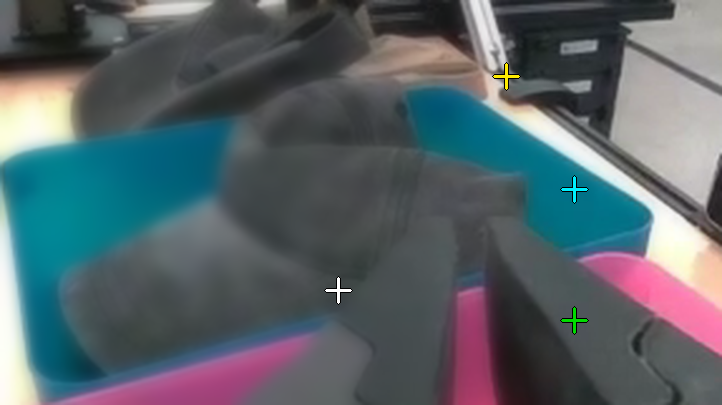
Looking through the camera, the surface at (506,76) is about 747 mm away.
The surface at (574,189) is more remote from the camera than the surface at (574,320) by 314 mm.
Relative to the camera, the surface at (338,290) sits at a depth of 328 mm.
